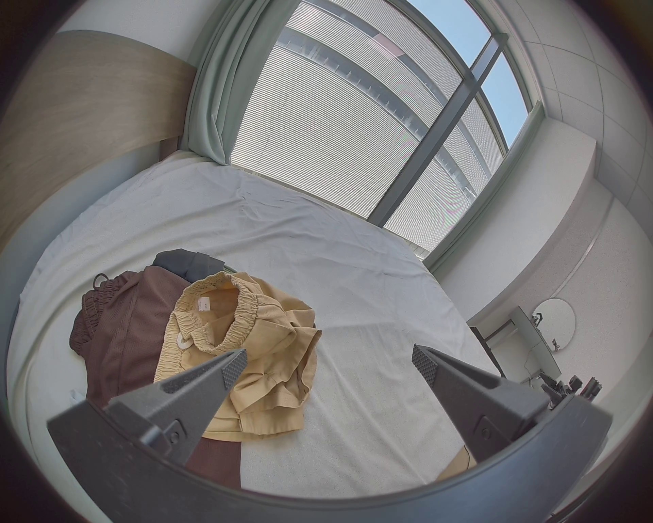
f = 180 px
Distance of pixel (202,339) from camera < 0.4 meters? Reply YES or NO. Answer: YES
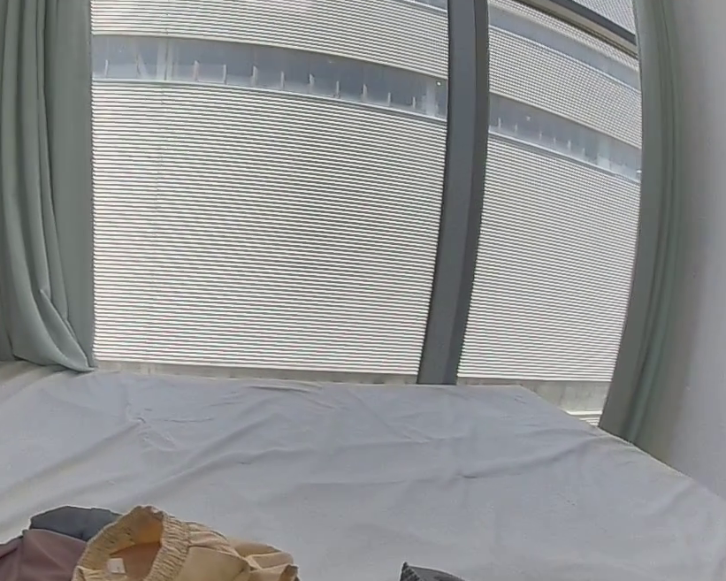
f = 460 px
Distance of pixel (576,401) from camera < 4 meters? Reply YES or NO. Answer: YES
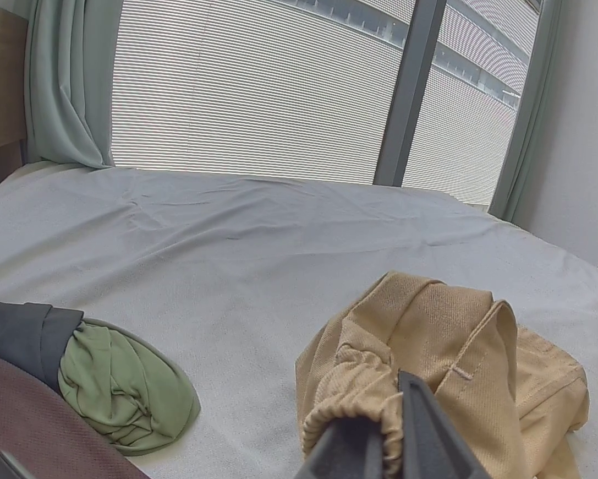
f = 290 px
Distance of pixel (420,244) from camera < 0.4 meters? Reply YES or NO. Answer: NO
